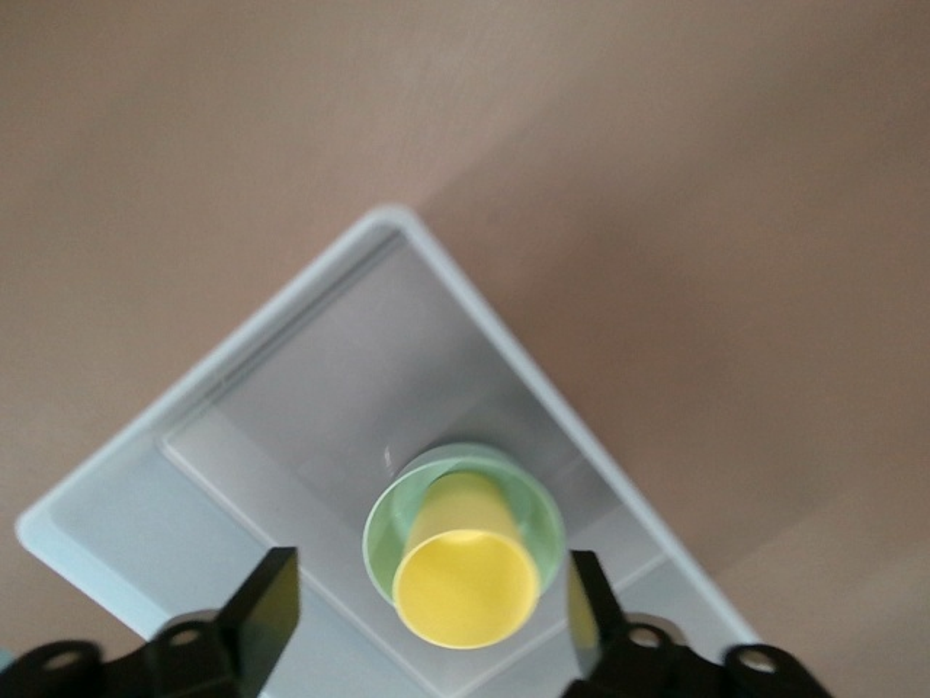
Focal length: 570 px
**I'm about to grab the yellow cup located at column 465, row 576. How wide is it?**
0.072 m

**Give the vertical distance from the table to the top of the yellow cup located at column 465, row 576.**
0.094 m

